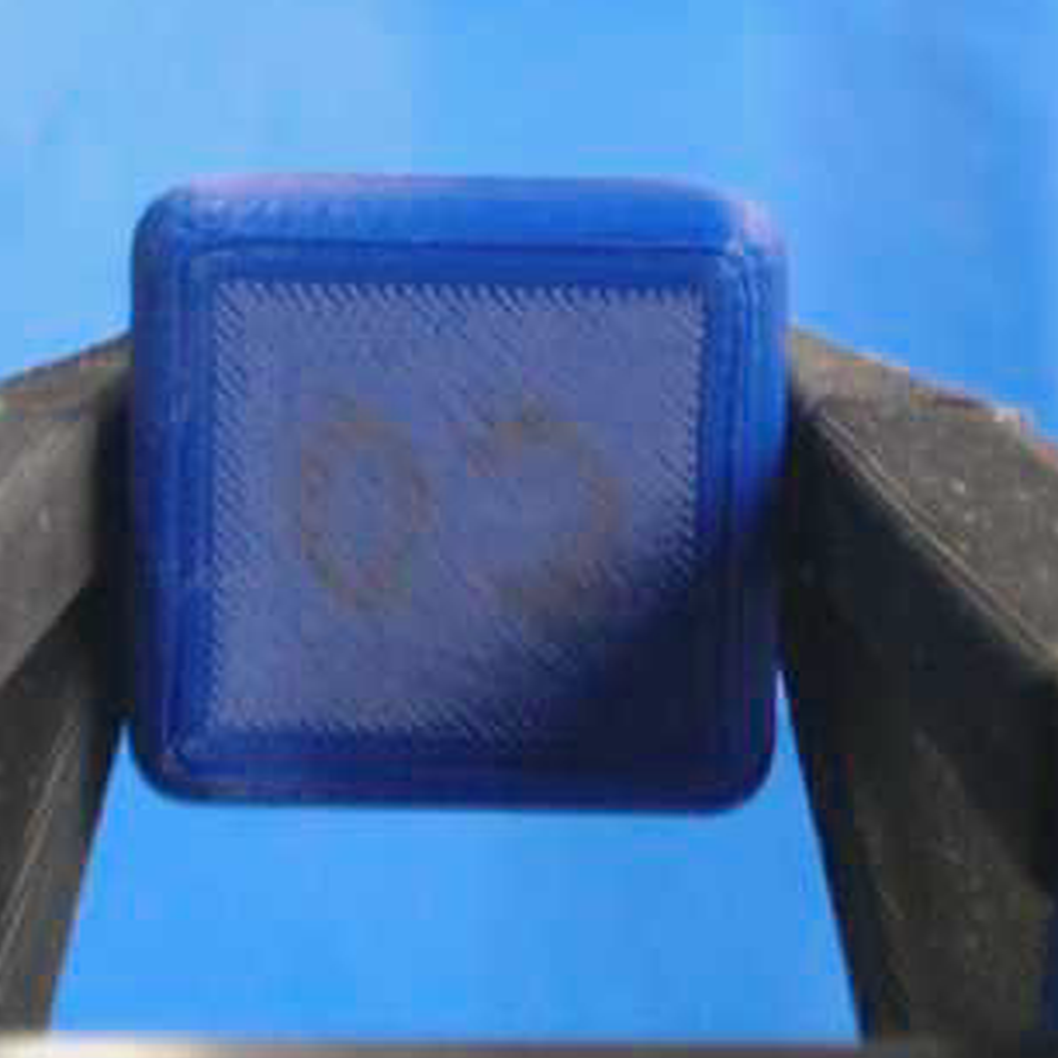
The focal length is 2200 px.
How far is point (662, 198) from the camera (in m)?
0.141
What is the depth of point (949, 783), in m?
0.127
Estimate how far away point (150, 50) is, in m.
0.565
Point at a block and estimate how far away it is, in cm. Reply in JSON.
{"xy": [458, 492], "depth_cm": 14.1}
